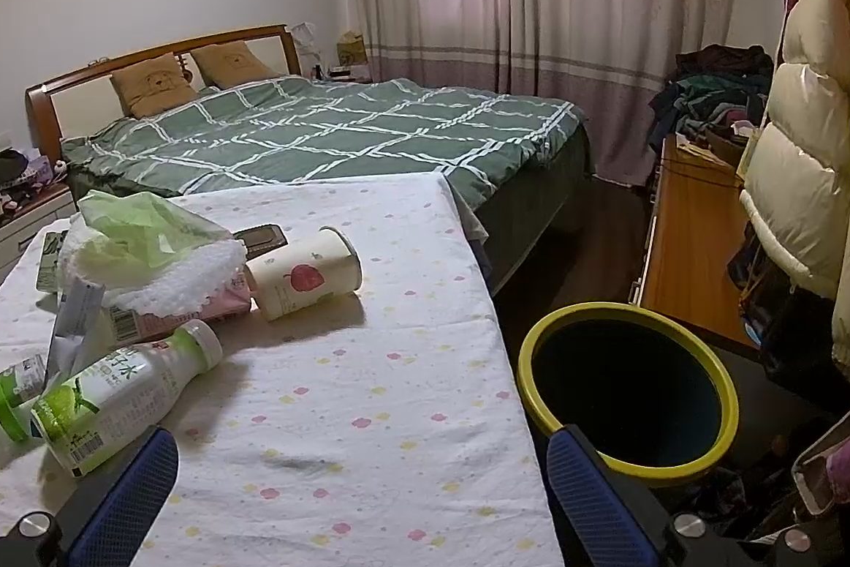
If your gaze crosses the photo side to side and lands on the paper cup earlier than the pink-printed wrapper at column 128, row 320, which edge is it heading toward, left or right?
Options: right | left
left
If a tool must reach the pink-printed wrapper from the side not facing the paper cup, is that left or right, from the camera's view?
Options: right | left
left
